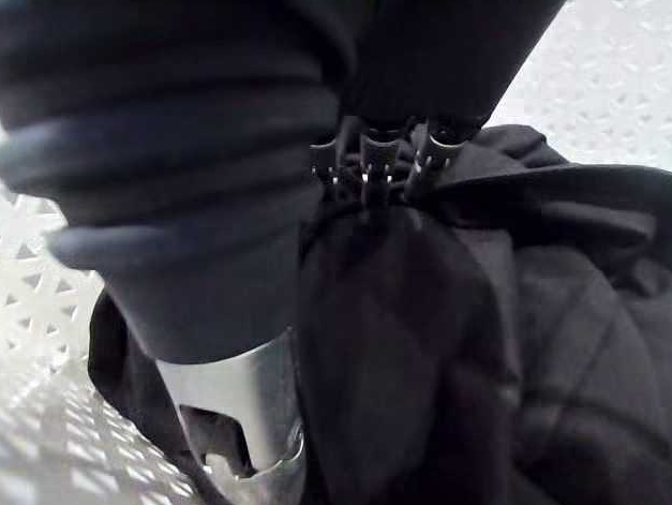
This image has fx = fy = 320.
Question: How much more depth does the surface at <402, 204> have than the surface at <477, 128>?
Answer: 0.060 m

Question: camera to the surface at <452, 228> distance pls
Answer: 0.142 m

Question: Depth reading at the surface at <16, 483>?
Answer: 0.057 m

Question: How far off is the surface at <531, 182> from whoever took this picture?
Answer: 0.135 m

